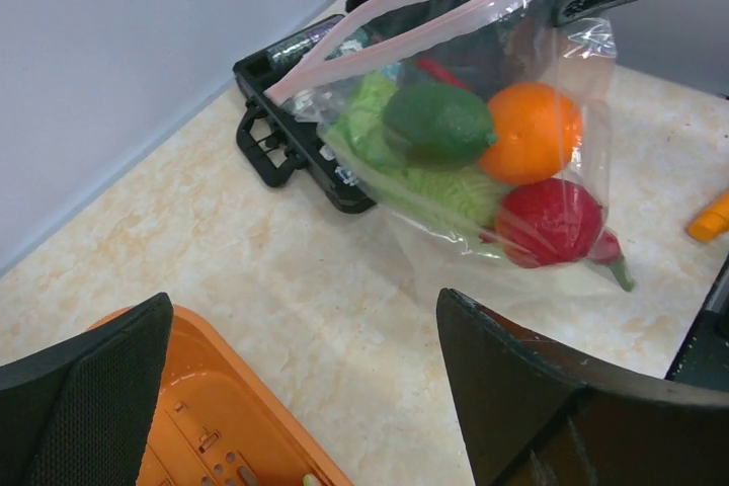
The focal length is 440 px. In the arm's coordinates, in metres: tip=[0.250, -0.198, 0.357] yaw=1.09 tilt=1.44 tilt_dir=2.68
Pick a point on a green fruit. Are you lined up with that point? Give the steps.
Green fruit: at (437, 122)
Where the gripper would land if it went straight down: (359, 446)
Error right in the picture ≈ 0.081 m
Error up in the picture ≈ 0.181 m
Picture right, in the arm's axes = (cos(yaw), sin(yaw)) = (cos(1.09), sin(1.09)) = (0.462, 0.887)
Picture up, in the arm's axes = (-sin(yaw), cos(yaw)) = (-0.887, 0.462)
Move = error right · picture right + error up · picture up = 0.081 · (0.462, 0.887) + 0.181 · (-0.887, 0.462) = (-0.123, 0.155) m
New position = tip + move = (0.250, -0.198) + (-0.123, 0.155) = (0.127, -0.043) m
Length of the move = √((-0.123)² + 0.155²) = 0.198 m
Lined up (within 0.02 m)? 0.198 ≥ 0.02, so no
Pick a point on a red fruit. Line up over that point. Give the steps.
Red fruit: at (548, 220)
Where the gripper would land if it went straight down: (359, 446)
Error right in the picture ≈ 0.149 m
Error up in the picture ≈ 0.112 m
Picture right, in the arm's axes = (cos(yaw), sin(yaw)) = (cos(1.09), sin(1.09)) = (0.462, 0.887)
Picture up, in the arm's axes = (-sin(yaw), cos(yaw)) = (-0.887, 0.462)
Move = error right · picture right + error up · picture up = 0.149 · (0.462, 0.887) + 0.112 · (-0.887, 0.462) = (-0.031, 0.184) m
New position = tip + move = (0.250, -0.198) + (-0.031, 0.184) = (0.219, -0.014) m
Length of the move = √((-0.031)² + 0.184²) = 0.187 m
Already lined up (within 0.02 m)? 0.187 ≥ 0.02, so no
